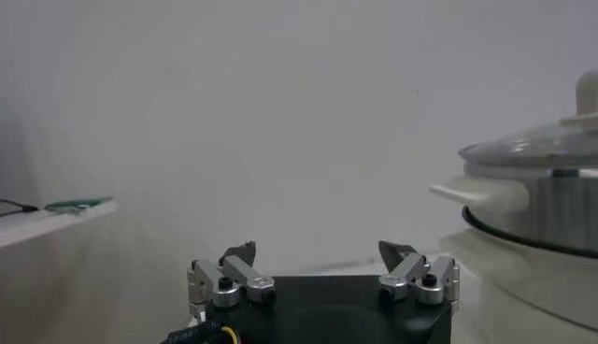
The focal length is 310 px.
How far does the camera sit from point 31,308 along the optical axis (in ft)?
2.120

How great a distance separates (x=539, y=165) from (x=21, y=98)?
0.834m

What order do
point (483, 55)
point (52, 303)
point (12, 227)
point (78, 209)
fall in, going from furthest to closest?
point (52, 303) → point (483, 55) → point (78, 209) → point (12, 227)

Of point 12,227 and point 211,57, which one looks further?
point 211,57

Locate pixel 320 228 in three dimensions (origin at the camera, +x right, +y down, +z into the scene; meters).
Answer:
(0.037, 0.108, 0.622)

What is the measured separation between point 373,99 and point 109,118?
521mm

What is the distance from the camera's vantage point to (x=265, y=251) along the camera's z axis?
62.8cm

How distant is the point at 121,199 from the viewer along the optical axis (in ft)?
2.039

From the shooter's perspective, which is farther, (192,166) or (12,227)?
(192,166)

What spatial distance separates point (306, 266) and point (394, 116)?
349 millimetres

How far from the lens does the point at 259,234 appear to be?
0.625m

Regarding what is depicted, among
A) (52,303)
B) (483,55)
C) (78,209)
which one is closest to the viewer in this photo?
(78,209)

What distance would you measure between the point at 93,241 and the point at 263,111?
17.43 inches

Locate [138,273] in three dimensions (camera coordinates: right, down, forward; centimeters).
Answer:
(-34.1, 20.5, 63.7)

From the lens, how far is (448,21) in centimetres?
57.9

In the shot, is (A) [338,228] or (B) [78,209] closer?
(B) [78,209]

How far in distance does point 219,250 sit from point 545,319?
20.96 inches

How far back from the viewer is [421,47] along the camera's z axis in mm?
584

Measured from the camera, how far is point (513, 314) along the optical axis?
277 millimetres

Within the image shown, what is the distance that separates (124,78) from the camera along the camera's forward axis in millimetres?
595

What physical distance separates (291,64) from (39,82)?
49.6 cm

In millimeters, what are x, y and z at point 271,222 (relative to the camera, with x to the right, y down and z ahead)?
(-62, 97, 623)

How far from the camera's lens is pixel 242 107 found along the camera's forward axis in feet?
1.969
